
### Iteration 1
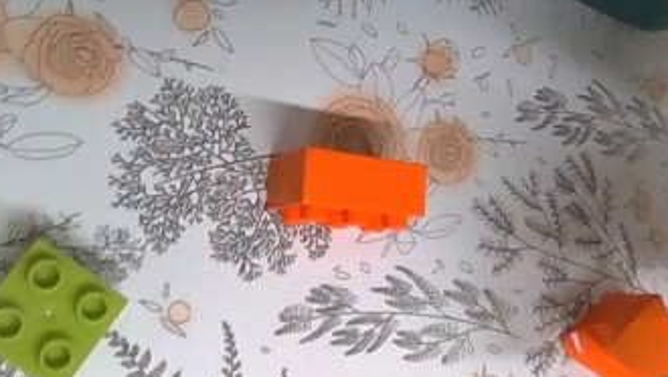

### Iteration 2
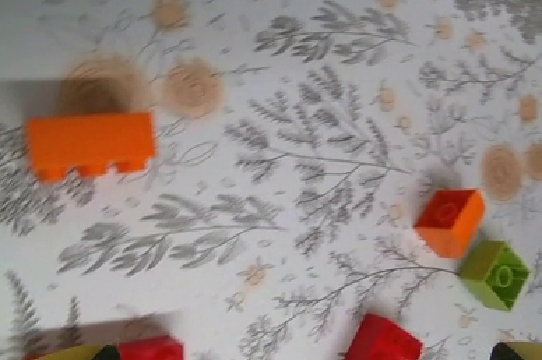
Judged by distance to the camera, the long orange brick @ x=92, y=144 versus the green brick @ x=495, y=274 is closer.
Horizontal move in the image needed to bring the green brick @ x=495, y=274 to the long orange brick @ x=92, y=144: left.
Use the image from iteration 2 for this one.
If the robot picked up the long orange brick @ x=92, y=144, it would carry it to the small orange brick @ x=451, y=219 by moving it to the right in the frame.
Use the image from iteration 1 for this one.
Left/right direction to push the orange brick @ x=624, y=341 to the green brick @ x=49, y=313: left.
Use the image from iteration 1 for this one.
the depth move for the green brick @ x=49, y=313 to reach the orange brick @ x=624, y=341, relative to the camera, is farther
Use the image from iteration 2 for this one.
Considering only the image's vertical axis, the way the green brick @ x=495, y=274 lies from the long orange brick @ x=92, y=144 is down.
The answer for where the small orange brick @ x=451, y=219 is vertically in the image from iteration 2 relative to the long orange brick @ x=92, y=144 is down.
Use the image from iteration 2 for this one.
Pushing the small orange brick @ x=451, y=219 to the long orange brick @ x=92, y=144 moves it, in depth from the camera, closer
